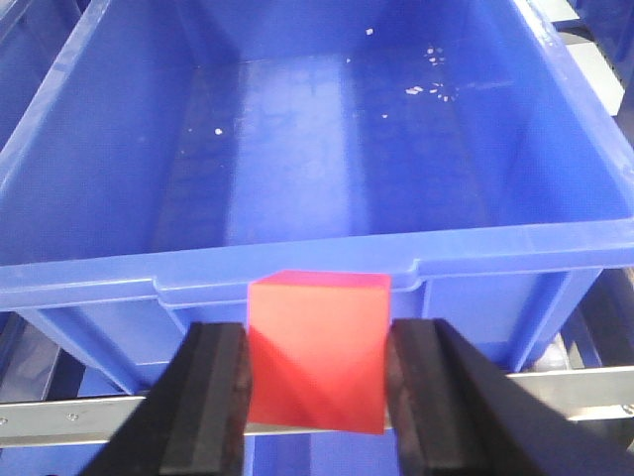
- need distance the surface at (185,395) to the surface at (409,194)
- 40.9 centimetres
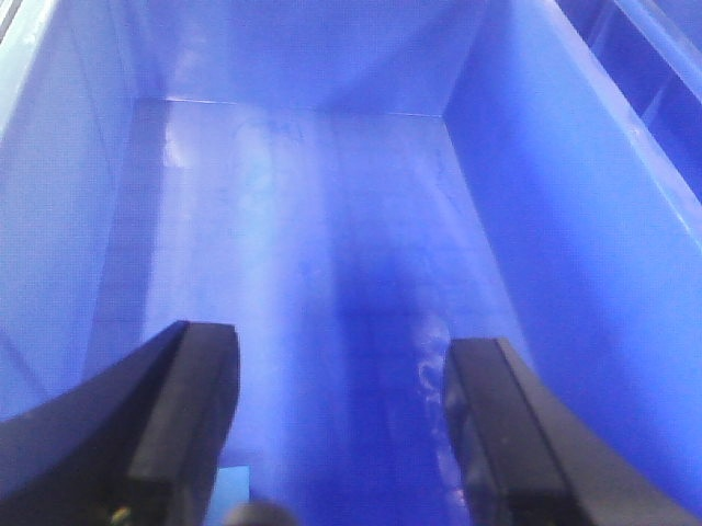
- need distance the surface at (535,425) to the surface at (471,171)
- 43.0 centimetres
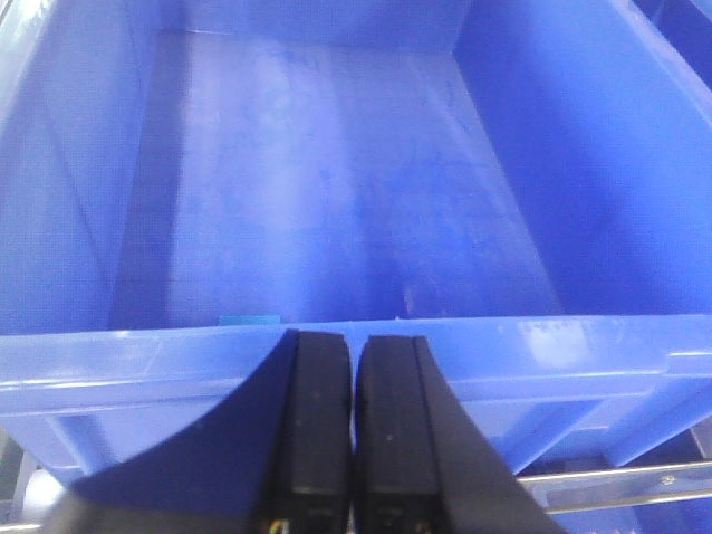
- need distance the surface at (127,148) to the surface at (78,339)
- 27.7 centimetres
